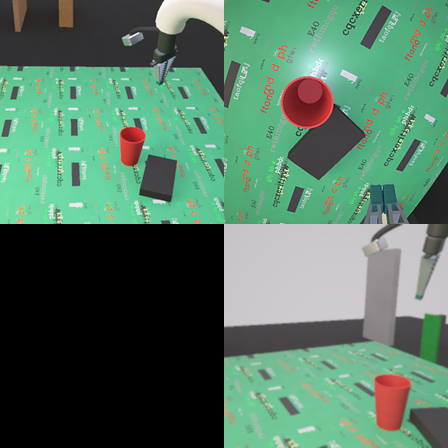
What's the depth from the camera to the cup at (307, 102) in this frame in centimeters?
38.4 centimeters

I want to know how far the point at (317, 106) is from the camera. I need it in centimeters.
35.8 centimeters

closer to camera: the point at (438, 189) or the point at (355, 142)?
The point at (355, 142)

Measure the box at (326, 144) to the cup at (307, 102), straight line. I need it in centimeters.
9.7 centimeters

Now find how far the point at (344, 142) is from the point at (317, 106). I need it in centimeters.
10.1 centimeters

